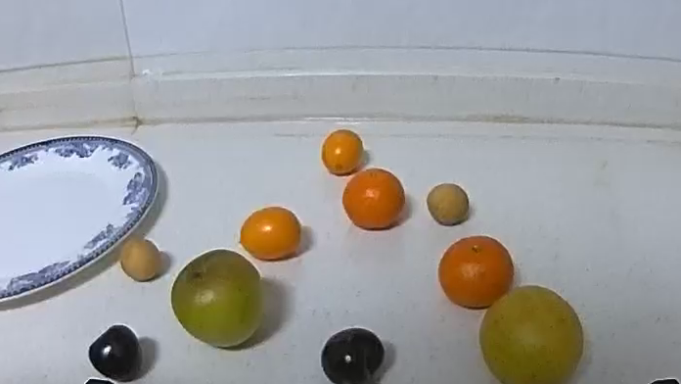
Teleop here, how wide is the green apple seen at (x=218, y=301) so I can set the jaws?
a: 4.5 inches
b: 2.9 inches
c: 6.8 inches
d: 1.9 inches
d
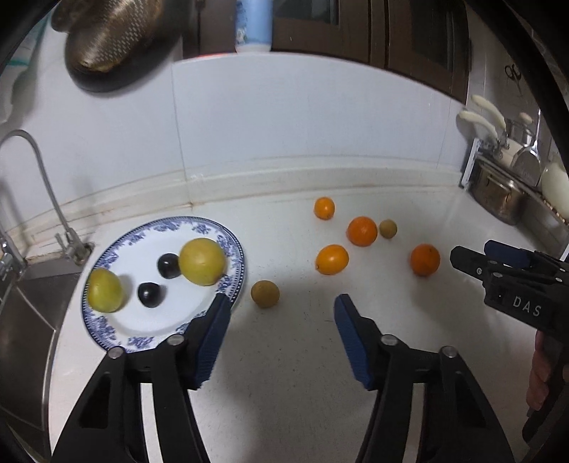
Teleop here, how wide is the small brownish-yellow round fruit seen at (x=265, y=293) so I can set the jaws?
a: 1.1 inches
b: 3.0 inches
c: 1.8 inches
a
